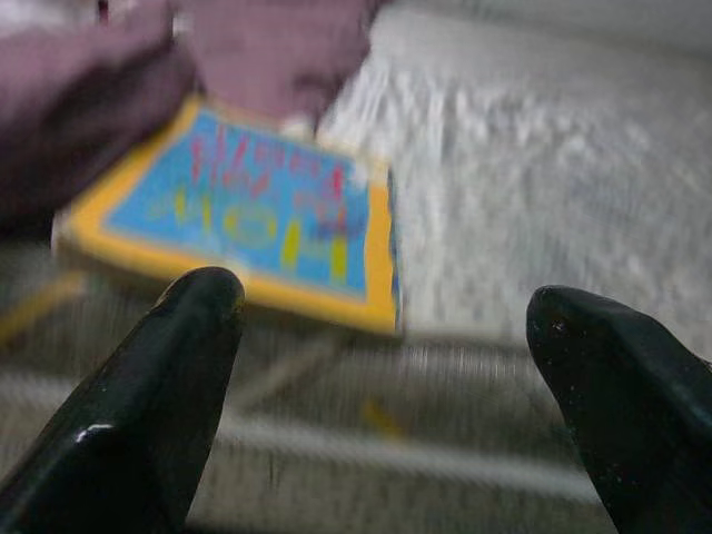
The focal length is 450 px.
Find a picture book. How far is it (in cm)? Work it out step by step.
Pixel: (245, 211)
Edges: (112, 171), (394, 243)
Apparent size = √((394 - 112)² + (243 - 171)²) = 291 px
True size ≈ 16.6 cm
Depth = focal length × true size / apparent size = 450 × 16.6 / 291 = 25.7 cm
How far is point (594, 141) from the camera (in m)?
0.545
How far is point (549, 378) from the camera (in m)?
0.094
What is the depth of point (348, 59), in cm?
61.4
